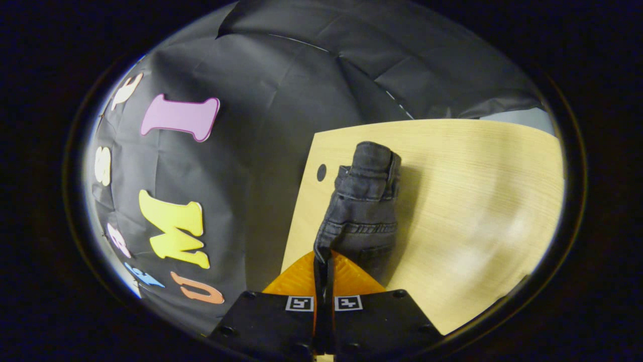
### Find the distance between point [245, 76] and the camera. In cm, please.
The depth is 40.6 centimetres.

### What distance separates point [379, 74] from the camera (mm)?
That's 539 millimetres.

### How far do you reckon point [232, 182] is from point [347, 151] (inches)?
Best guess: 14.7 inches.

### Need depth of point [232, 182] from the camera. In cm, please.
It's about 46.8 centimetres away.

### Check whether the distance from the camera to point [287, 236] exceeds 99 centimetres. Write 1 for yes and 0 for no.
0

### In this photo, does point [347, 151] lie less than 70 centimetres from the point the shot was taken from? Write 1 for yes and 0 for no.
1

